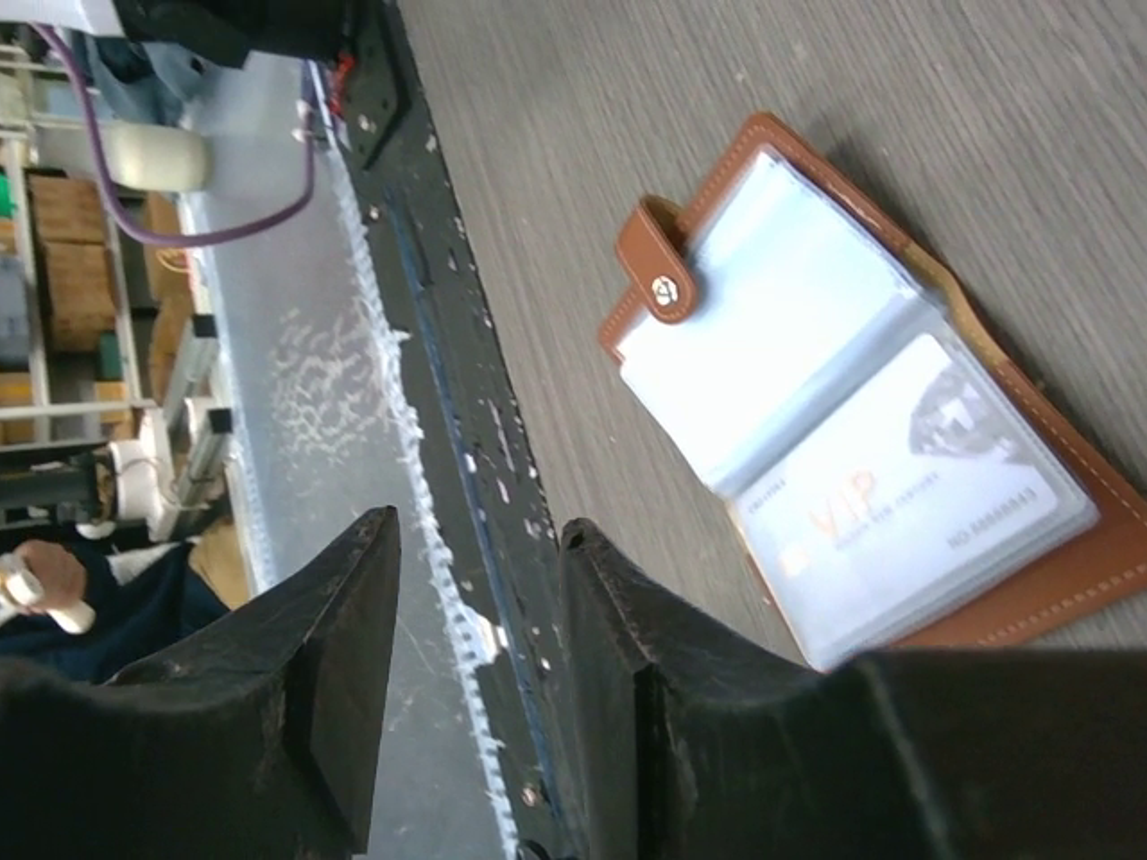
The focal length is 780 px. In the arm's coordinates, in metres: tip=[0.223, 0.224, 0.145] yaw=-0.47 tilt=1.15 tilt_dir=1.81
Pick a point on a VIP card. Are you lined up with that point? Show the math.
VIP card: at (916, 502)
Going straight down, the gripper lands at: (845, 475)
Error right in the picture ≈ 0.022 m
Error up in the picture ≈ -0.004 m
Picture right, in the arm's axes = (cos(yaw), sin(yaw)) = (cos(-0.47), sin(-0.47)) = (0.892, -0.453)
Picture up, in the arm's axes = (-sin(yaw), cos(yaw)) = (0.453, 0.892)
Move = error right × picture right + error up × picture up = 0.022 × (0.892, -0.453) + (-0.004) × (0.453, 0.892) = (0.018, -0.014) m
Goal = tip + move = (0.223, 0.224) + (0.018, -0.014) = (0.241, 0.210) m
Length of the move = √(0.018² + (-0.014)²) = 0.023 m
Lined up (within 0.02 m)? 0.023 ≥ 0.02, so no
